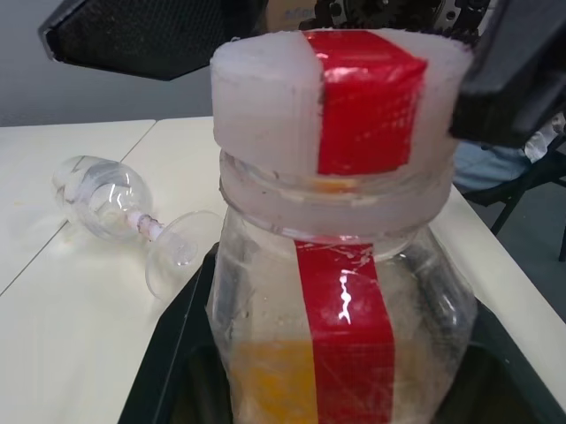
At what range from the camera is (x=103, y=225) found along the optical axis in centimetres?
28.4

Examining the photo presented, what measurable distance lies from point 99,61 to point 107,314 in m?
0.227

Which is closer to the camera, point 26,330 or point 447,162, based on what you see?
point 447,162

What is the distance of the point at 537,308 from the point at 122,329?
286 mm

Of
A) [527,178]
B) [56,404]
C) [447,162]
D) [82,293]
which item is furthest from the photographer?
[527,178]

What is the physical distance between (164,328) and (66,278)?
0.272 metres

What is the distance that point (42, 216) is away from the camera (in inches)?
14.36

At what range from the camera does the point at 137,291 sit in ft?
0.870

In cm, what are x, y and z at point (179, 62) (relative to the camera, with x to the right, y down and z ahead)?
(-2.5, -3.6, 8.3)

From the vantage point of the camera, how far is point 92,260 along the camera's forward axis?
30.0cm

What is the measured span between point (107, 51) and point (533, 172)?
46.60 inches

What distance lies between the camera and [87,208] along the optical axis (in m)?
0.283

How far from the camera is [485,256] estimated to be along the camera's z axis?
0.927 ft

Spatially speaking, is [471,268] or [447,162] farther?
[471,268]

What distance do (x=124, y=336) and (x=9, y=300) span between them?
4.44 inches

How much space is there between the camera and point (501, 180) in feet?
3.367

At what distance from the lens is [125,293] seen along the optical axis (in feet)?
0.868

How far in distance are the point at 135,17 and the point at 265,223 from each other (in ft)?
0.171

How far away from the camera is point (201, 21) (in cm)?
8.2

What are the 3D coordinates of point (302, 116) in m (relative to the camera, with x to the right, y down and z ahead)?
(0.003, -0.017, 0.060)

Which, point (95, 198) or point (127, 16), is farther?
point (95, 198)

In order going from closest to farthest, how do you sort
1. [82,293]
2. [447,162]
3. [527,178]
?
1. [447,162]
2. [82,293]
3. [527,178]

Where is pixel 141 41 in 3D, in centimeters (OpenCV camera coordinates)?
(-3.1, -3.7, 7.5)
